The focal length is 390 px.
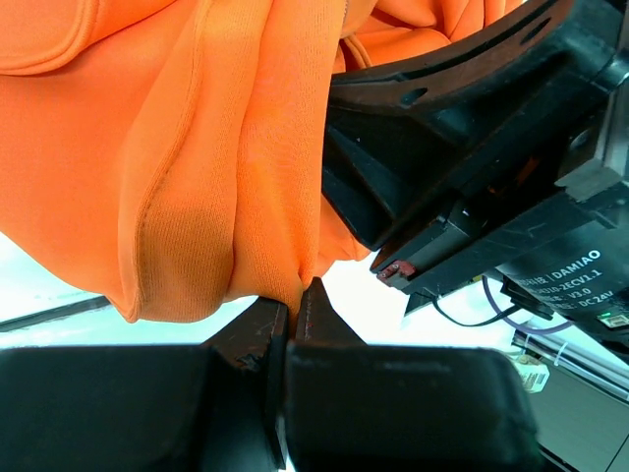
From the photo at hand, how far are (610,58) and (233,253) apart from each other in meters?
0.11

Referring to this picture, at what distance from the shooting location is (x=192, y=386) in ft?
0.11

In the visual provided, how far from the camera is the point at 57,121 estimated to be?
0.575 feet

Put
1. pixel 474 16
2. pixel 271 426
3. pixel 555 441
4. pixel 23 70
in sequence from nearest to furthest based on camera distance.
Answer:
pixel 271 426 < pixel 23 70 < pixel 474 16 < pixel 555 441

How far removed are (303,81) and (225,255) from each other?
6.3 cm

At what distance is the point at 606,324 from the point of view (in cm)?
12.0

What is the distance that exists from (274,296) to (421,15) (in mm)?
265

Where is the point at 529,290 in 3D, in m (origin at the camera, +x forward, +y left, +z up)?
(0.132, -0.074, -0.018)

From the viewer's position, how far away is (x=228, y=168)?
12.4 cm

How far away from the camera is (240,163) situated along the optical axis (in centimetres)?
12.7

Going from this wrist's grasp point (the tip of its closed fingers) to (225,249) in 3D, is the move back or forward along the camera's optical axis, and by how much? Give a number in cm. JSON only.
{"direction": "back", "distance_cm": 2.5}

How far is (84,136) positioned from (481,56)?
16.7cm

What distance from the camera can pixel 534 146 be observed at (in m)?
0.10

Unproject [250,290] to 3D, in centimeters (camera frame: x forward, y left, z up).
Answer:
(12.0, 2.0, -1.6)

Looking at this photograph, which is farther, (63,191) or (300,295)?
(63,191)

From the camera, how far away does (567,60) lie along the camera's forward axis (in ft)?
0.26

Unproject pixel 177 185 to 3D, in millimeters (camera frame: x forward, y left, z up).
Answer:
(123, 44, 17)

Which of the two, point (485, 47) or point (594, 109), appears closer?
point (594, 109)

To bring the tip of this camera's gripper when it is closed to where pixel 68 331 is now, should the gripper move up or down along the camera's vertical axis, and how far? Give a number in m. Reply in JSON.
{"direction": "down", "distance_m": 0.038}

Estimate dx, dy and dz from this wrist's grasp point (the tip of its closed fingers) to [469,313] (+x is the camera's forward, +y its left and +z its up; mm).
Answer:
(424, -237, -93)

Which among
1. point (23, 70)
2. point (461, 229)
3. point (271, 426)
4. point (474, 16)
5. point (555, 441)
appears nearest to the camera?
point (271, 426)

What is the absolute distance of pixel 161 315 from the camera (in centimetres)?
13.4

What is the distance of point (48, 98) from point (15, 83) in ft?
0.04

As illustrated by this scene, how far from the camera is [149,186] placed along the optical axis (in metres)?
0.12

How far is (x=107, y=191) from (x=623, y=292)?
0.19 m

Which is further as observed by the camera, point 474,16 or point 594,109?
point 474,16

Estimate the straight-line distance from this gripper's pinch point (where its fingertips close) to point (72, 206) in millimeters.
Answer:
109
